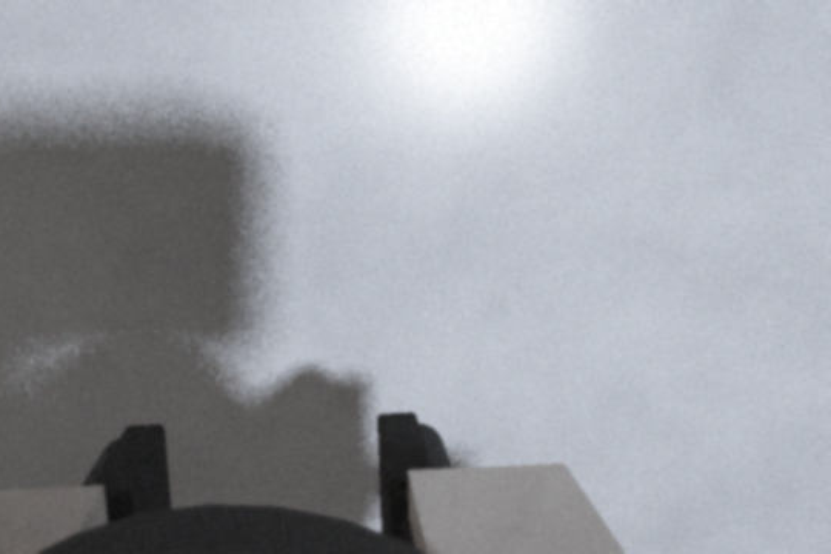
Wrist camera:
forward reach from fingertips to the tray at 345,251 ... 7.2 cm
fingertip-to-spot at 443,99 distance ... 10.1 cm
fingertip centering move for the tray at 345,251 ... 1.3 cm to the right / 2.7 cm up
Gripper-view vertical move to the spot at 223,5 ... up
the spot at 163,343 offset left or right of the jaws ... 3.0 cm to the left
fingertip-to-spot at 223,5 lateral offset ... 1.4 cm to the left
